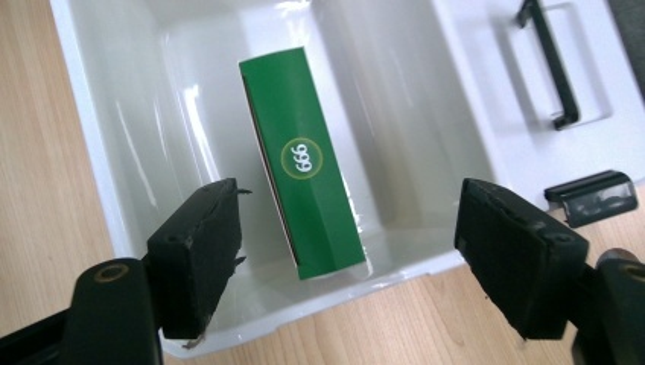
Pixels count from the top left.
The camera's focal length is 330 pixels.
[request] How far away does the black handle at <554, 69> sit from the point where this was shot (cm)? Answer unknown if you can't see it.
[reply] 24.3 cm
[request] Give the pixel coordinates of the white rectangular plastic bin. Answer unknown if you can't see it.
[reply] <92, 130>
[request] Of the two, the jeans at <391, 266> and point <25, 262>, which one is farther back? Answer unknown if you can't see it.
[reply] unknown
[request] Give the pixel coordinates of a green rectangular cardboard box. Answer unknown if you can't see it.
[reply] <305, 160>
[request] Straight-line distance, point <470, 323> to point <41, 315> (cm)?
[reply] 33.4 cm
